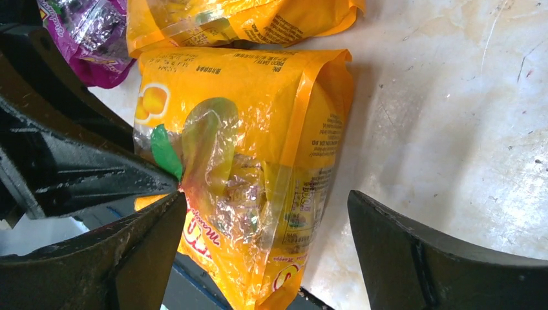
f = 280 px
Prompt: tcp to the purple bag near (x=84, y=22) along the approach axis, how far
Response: It's 17.0 cm.

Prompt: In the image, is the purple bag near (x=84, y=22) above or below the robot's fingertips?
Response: The purple bag near (x=84, y=22) appears above the robot's fingertips in the image.

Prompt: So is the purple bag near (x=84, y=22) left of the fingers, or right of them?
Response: Left, judging by the image.

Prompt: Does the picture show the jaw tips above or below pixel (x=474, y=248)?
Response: In the picture, the jaw tips are above pixel (x=474, y=248).

